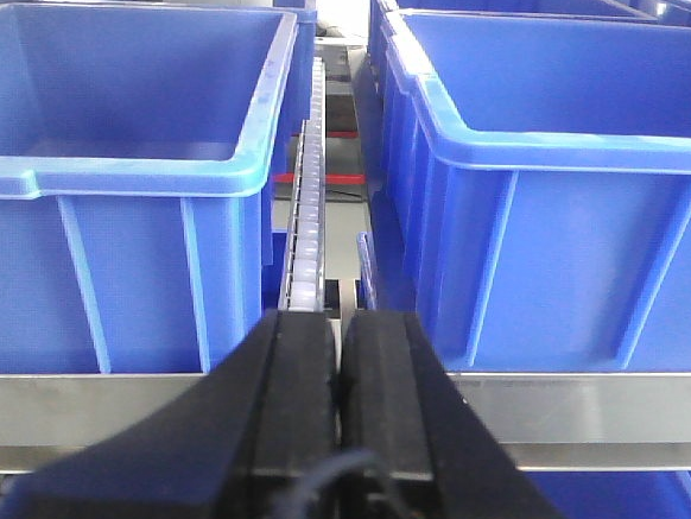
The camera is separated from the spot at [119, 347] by 37 cm.
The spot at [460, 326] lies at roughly 38 cm from the camera.
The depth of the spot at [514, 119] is 71 cm.
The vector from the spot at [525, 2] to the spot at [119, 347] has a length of 98 cm.
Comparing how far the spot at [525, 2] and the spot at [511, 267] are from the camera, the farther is the spot at [525, 2].
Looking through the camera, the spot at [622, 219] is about 33 cm away.
